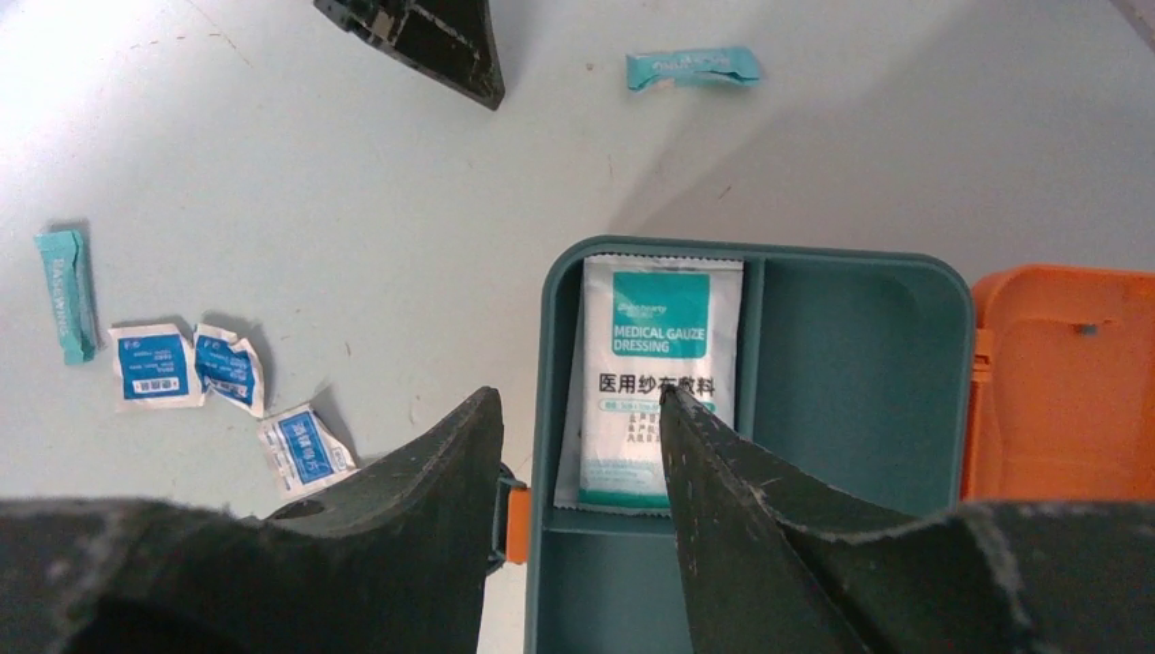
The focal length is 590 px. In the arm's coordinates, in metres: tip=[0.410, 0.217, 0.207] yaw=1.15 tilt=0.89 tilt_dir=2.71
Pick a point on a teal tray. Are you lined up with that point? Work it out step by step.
Teal tray: at (845, 354)
Where the gripper would land if it went straight down: (579, 374)
Error right in the picture ≈ 0.105 m
Error up in the picture ≈ 0.008 m
Picture right, in the arm's axes = (cos(yaw), sin(yaw)) = (cos(1.15), sin(1.15)) = (0.408, 0.913)
Picture up, in the arm's axes = (-sin(yaw), cos(yaw)) = (-0.913, 0.408)
Move = error right × picture right + error up × picture up = 0.105 × (0.408, 0.913) + 0.008 × (-0.913, 0.408) = (0.036, 0.099) m
New position = tip + move = (0.410, 0.217) + (0.036, 0.099) = (0.446, 0.316) m
Length of the move = √(0.036² + 0.099²) = 0.105 m
Lined up (within 0.02 m)? 0.105 ≥ 0.02, so no
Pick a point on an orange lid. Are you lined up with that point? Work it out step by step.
Orange lid: at (1063, 382)
Where the gripper would land if it went straight down: (579, 374)
Error right in the picture ≈ 0.223 m
Error up in the picture ≈ -0.006 m
Picture right, in the arm's axes = (cos(yaw), sin(yaw)) = (cos(1.15), sin(1.15)) = (0.408, 0.913)
Picture up, in the arm's axes = (-sin(yaw), cos(yaw)) = (-0.913, 0.408)
Move = error right × picture right + error up × picture up = 0.223 × (0.408, 0.913) + (-0.006) × (-0.913, 0.408) = (0.096, 0.201) m
New position = tip + move = (0.410, 0.217) + (0.096, 0.201) = (0.506, 0.418) m
Length of the move = √(0.096² + 0.201²) = 0.223 m
Lined up (within 0.02 m)? 0.223 ≥ 0.02, so no
